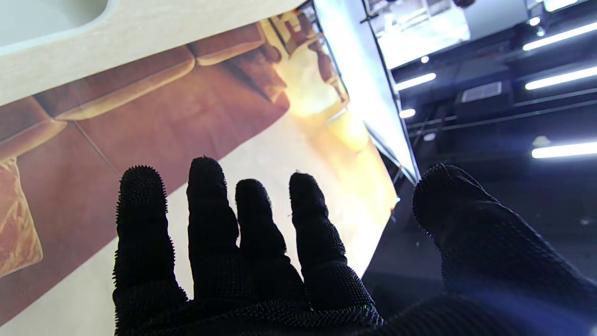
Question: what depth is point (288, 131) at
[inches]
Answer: about 39.8in

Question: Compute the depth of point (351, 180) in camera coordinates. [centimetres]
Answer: about 123.0cm

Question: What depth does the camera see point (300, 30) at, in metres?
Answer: about 1.063m

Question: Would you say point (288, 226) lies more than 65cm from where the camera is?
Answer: yes

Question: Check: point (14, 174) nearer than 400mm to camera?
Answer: no

